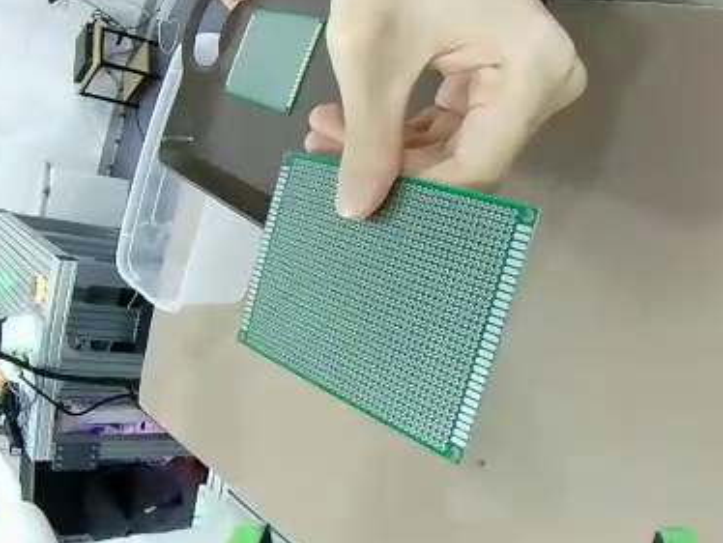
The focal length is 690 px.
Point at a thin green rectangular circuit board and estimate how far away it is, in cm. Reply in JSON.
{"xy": [383, 308], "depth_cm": 24.8}
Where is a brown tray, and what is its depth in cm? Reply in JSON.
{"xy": [229, 143], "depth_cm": 55.3}
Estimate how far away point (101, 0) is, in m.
2.668
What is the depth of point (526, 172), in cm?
57.2
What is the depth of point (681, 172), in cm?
48.6
